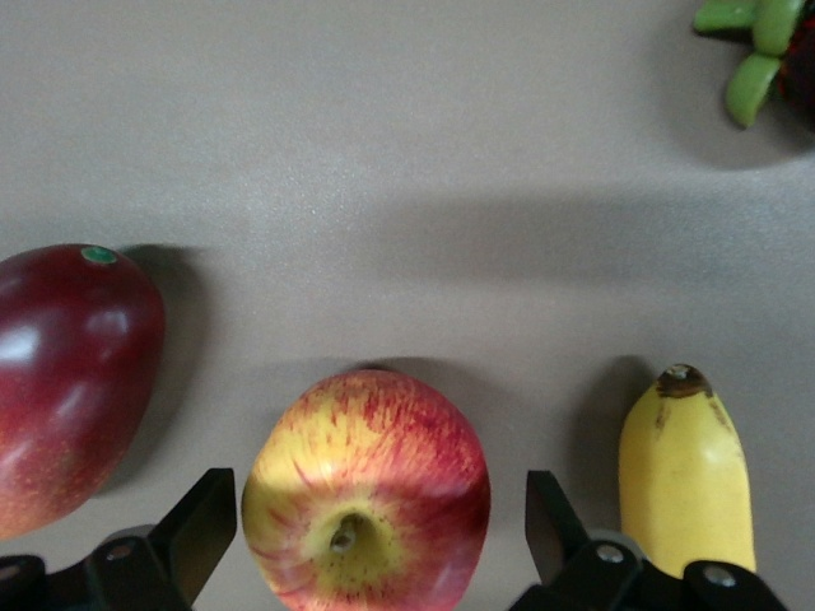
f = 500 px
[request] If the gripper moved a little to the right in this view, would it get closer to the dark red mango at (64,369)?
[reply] No.
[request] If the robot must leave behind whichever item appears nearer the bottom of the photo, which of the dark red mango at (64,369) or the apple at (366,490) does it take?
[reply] The dark red mango.
